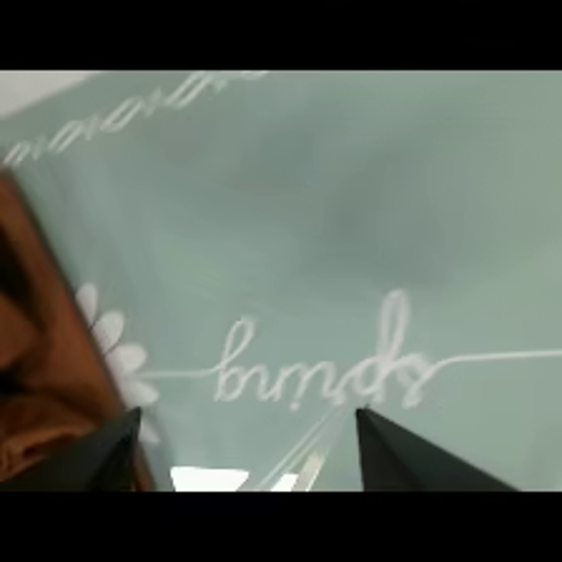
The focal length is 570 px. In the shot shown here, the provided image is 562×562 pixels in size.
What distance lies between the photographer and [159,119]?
0.778ft

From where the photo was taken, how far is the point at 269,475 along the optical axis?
0.874 ft

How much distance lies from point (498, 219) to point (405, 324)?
4.8cm

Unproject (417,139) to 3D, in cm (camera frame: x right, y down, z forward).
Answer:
(5.7, -5.7, 19.0)

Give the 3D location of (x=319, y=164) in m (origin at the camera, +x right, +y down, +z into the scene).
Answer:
(0.028, -0.054, 0.209)

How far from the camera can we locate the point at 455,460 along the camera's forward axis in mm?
150

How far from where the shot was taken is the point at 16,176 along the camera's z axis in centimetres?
28.8

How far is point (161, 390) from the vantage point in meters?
0.284

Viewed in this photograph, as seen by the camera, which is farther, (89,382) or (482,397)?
(89,382)

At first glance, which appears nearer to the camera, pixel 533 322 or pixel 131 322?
pixel 533 322

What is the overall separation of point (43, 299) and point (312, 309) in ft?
0.481

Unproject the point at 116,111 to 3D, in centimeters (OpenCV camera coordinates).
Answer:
(-5.4, -8.6, 24.5)

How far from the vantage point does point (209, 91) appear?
22.2cm

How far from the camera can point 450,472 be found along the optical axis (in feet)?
0.465

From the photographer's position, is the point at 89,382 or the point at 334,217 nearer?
the point at 334,217

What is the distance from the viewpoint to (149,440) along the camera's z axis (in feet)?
0.986

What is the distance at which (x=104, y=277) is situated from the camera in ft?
0.918

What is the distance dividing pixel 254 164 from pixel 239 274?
46mm

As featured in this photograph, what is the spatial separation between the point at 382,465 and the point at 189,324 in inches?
4.70

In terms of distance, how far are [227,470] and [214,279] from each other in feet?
0.316

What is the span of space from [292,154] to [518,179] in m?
0.077
